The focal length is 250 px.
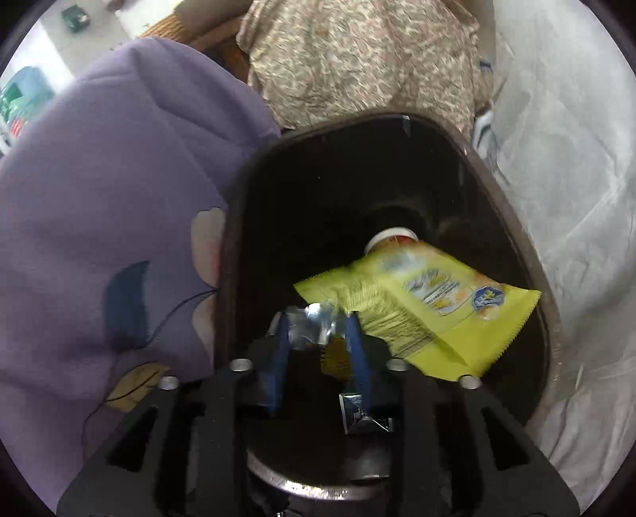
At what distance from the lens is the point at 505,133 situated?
0.262 meters

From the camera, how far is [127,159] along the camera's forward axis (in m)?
0.091

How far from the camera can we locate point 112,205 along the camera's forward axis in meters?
0.085

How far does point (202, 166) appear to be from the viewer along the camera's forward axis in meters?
0.174

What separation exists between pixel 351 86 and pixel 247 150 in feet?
1.268

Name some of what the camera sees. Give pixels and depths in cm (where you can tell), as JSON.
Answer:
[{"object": "white cup", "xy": [391, 238], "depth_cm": 32.1}, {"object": "yellow snack bag", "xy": [430, 306]}, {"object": "dark trash bin", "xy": [233, 223], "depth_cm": 19.1}]

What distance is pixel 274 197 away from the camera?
25.0cm

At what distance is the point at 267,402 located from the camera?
6.6cm

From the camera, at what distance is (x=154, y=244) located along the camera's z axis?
113 millimetres

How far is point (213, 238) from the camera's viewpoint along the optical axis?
6.83 inches

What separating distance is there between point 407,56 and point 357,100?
0.168m

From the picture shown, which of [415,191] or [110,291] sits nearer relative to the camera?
[110,291]

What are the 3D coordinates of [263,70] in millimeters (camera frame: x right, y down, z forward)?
(-132, -447, 453)

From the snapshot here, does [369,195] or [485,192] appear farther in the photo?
[369,195]

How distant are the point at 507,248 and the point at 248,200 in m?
0.211

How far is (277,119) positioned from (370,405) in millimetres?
670

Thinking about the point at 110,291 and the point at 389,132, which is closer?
the point at 110,291

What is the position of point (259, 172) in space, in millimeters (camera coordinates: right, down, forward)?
(-58, -83, 226)
